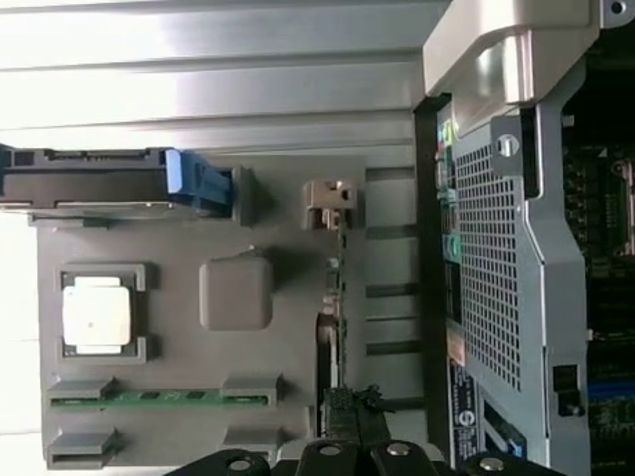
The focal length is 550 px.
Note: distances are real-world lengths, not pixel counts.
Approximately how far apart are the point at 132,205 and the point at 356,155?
180mm

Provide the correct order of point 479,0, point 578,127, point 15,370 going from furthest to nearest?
point 15,370, point 578,127, point 479,0

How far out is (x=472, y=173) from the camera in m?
0.28

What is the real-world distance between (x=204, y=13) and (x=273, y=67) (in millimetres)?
59

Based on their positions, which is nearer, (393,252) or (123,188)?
(123,188)

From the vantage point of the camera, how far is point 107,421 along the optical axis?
0.36 meters

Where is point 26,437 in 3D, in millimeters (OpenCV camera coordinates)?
(-199, 137, 373)

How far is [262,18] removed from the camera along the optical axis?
1.205ft

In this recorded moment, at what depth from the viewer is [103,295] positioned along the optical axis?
34.9 cm

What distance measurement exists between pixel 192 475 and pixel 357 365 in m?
0.28

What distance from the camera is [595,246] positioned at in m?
0.35

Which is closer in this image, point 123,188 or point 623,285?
point 123,188

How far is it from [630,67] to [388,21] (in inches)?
6.30

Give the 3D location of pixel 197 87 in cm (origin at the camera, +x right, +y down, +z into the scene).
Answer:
(-8.1, -10.1, 36.9)

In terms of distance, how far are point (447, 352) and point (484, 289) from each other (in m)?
0.09

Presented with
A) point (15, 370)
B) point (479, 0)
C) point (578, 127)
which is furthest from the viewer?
point (15, 370)

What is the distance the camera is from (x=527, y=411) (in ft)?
0.73

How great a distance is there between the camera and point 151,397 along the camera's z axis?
34.9 centimetres

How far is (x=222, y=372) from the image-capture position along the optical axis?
36.6 cm

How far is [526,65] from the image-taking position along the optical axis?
0.21m

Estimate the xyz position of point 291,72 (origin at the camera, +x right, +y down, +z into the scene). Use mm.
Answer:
(-18, -111, 368)

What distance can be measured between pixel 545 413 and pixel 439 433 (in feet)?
0.55

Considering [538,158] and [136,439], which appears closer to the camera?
[538,158]
